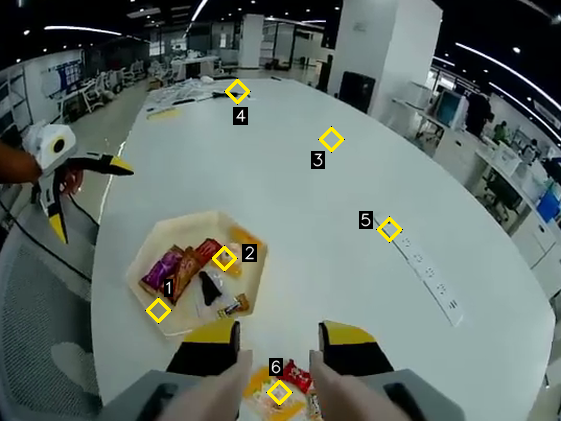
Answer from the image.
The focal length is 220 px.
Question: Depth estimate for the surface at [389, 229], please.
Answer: 43.4 cm

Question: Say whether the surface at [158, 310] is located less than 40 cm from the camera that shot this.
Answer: yep

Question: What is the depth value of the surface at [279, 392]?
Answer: 19.2 cm

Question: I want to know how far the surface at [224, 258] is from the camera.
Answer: 31.8 cm

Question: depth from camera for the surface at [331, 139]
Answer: 73.7 cm

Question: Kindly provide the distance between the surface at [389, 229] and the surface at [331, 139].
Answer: 42.4 cm

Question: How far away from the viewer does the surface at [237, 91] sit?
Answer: 117.8 cm

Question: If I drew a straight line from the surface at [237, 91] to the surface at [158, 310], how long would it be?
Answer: 126.7 cm

